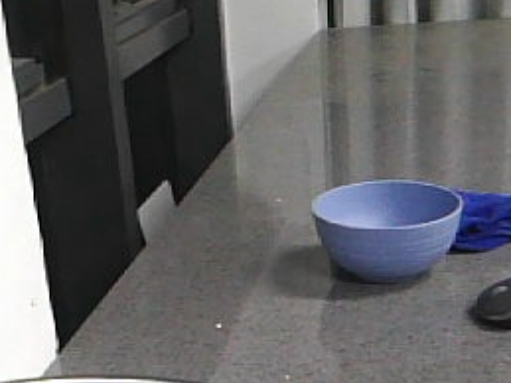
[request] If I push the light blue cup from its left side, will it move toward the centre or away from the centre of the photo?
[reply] Away from the centre
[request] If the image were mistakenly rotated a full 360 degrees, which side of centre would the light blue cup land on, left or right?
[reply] Right
